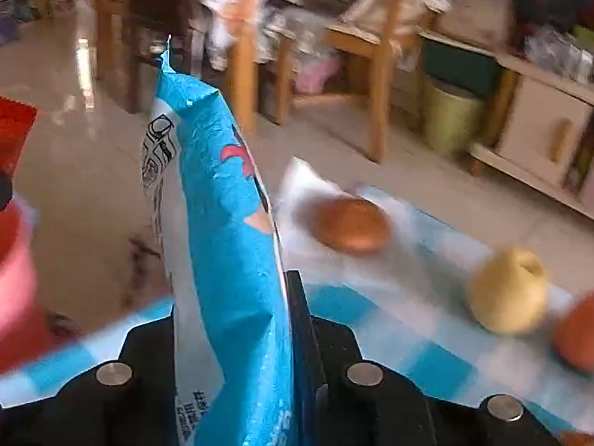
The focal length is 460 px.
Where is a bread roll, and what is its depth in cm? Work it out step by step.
Pixel: (352, 224)
Edge pixels: (310, 215), (390, 235)
Size in the image = √((390 − 310)² + (235 − 215)²) = 82 px
Physical size ≈ 8.7 cm
Distance from the camera = focal length × physical size / size in the image = 460 × 8.7 / 82 = 48.8 cm
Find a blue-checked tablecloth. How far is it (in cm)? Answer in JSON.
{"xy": [441, 356], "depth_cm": 34.6}
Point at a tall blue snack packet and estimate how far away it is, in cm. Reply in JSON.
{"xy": [224, 266], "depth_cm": 8.1}
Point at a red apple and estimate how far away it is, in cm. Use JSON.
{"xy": [592, 329], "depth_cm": 29.5}
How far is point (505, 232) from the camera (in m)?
1.19
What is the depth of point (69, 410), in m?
0.07
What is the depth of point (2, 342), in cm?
36.9
